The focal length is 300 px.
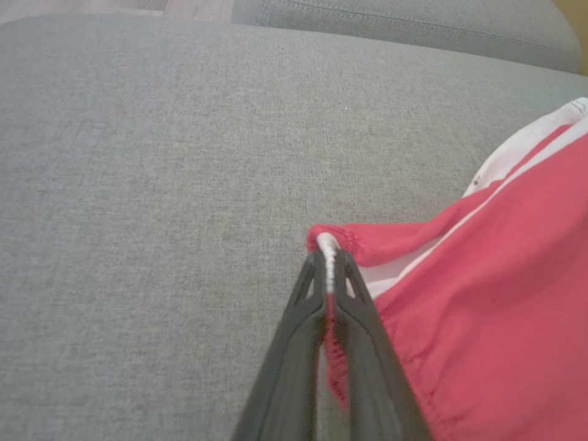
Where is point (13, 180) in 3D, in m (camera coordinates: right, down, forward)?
(-0.139, -0.020, 0.159)

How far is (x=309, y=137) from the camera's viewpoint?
18.2 cm

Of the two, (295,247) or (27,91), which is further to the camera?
(27,91)

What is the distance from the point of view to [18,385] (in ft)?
0.363

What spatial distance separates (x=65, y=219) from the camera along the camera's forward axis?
14.7 cm

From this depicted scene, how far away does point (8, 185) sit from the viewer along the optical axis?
158 millimetres

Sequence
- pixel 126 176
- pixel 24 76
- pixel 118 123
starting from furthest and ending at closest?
pixel 24 76 → pixel 118 123 → pixel 126 176

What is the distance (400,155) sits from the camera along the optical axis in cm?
17.8

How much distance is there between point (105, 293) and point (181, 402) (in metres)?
0.055

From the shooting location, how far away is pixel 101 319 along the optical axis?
0.123m

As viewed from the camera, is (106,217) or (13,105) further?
(13,105)

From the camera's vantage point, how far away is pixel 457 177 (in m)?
0.171

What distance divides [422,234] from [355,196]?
4.3 centimetres

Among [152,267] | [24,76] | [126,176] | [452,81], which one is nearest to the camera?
[152,267]

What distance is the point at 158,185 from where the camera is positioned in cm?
15.9

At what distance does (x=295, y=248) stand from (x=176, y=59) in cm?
17.5

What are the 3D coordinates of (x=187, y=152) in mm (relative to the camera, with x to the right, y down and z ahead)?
(-57, -37, 172)

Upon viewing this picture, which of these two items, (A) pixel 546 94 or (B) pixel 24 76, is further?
(A) pixel 546 94

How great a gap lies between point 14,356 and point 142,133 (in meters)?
0.120

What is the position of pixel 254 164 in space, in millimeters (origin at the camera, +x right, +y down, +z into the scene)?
(-21, -30, 168)

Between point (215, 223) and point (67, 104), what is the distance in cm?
12.9

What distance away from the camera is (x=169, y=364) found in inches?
4.54

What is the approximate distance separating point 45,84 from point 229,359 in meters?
0.210
